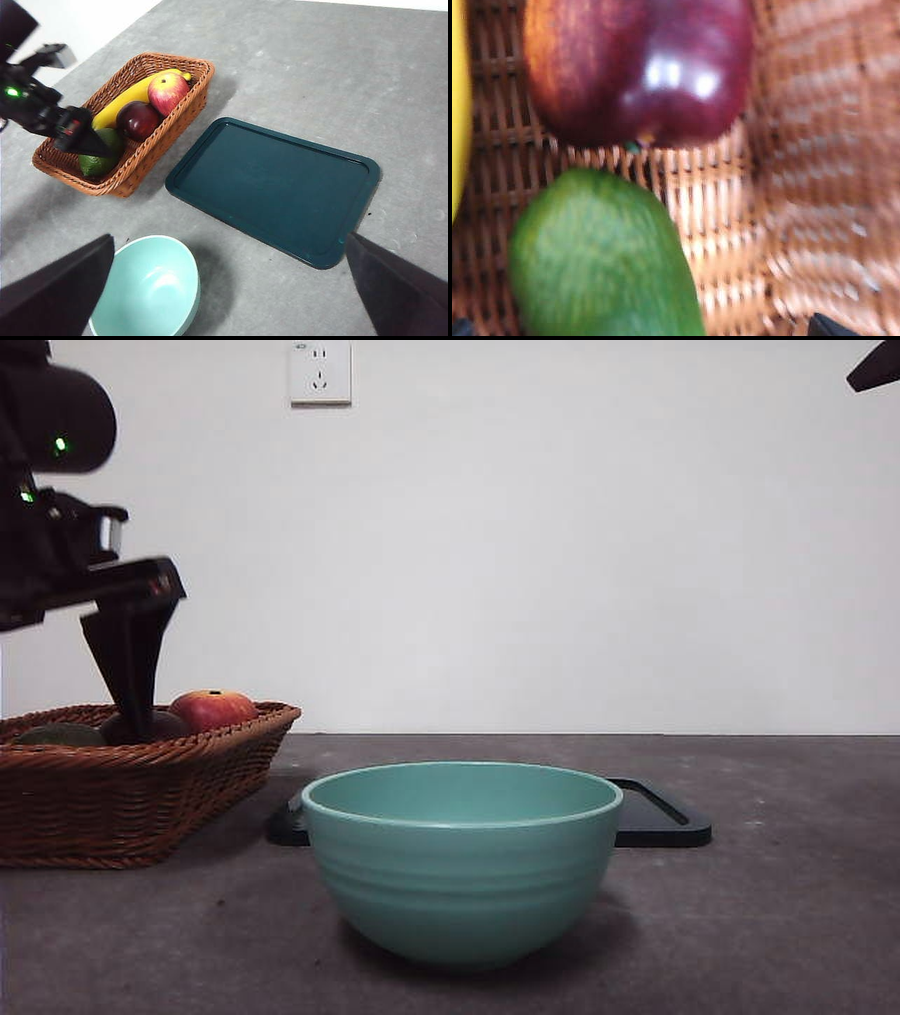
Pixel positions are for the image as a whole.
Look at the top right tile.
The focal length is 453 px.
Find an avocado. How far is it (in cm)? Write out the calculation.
Location: (610, 303)
Endpoints: (526, 332), (692, 276)
Apparent span = sqrt((692 - 526)**2 + (332 - 276)**2) = 175 px
Real span ~ 5.0 cm
Depth = focal length * real span / apparent span = 453 * 5.0 / 175 = 12.9 cm
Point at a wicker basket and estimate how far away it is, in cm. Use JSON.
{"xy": [835, 179], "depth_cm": 14.9}
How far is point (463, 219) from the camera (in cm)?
16.2
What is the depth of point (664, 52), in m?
0.11
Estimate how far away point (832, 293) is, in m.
0.16
